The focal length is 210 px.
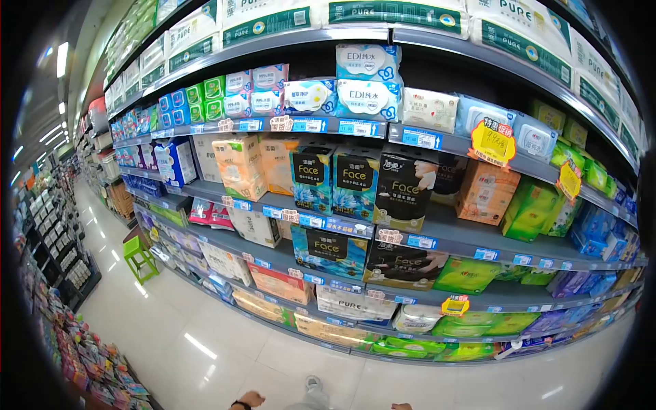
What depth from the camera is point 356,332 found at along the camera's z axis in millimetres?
1203

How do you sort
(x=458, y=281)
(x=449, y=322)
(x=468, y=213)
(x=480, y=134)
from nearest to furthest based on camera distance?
(x=480, y=134)
(x=468, y=213)
(x=458, y=281)
(x=449, y=322)

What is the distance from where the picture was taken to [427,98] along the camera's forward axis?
42.7 cm

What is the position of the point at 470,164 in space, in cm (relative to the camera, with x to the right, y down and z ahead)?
(50.0, -14.4, 63.7)

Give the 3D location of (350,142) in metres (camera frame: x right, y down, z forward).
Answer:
(0.060, -0.209, 0.691)

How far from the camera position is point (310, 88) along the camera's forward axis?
499 mm

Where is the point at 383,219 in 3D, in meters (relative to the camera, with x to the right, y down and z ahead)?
(0.155, 0.048, 0.642)

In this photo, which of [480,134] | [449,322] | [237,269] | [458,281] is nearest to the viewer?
[480,134]

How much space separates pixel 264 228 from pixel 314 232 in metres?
0.322

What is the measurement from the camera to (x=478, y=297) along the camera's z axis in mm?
776

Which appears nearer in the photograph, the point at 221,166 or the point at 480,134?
the point at 480,134

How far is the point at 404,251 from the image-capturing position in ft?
2.456

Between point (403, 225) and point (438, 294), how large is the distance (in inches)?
18.92

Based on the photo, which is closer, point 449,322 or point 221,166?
point 221,166

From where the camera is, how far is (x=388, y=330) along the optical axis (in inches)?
43.68

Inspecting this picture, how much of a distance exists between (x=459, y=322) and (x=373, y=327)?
537mm

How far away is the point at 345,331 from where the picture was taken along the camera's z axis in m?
1.233

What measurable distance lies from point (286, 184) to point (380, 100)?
1.620 feet

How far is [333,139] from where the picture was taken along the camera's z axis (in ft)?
2.274

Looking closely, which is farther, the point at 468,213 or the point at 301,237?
the point at 301,237

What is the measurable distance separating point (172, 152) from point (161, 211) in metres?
0.890

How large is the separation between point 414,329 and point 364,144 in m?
1.029

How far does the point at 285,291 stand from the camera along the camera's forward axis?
119.0 centimetres
